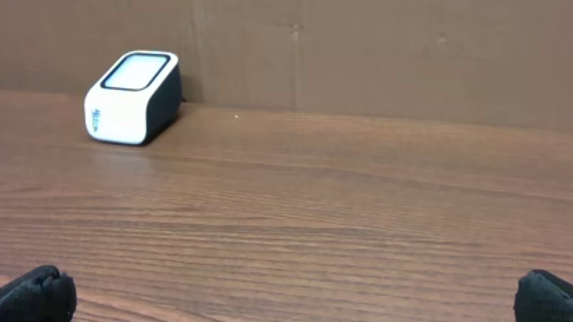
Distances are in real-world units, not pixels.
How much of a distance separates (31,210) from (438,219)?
0.398 m

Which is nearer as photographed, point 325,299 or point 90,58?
point 325,299

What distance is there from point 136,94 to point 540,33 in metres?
0.498

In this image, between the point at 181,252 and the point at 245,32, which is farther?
the point at 245,32

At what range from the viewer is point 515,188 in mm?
458

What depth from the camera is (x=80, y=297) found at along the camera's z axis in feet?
1.159

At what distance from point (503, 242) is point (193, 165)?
33.1cm

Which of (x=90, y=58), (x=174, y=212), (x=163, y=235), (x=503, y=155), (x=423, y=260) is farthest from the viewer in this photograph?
(x=90, y=58)

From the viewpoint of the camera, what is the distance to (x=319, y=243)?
39.5cm

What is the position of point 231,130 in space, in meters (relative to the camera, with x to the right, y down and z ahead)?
(-0.073, -0.041, 0.603)

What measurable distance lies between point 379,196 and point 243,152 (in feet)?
0.583

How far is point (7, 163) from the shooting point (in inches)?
21.41

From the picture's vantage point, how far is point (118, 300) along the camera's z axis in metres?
0.349

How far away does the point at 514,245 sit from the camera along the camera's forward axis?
15.06 inches

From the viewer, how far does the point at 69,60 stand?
738 millimetres

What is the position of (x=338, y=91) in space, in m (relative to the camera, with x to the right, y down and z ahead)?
(0.074, -0.098, 0.626)

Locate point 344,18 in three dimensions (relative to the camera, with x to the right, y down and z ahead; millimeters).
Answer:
(76, -186, 572)

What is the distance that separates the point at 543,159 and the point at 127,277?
1.495ft

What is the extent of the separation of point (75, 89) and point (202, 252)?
0.511 meters

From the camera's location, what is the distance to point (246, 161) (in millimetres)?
529

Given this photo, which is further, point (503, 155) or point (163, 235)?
point (503, 155)

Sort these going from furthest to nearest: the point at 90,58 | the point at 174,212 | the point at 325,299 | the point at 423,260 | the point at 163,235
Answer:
the point at 90,58 → the point at 174,212 → the point at 163,235 → the point at 423,260 → the point at 325,299

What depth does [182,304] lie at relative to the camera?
343 millimetres
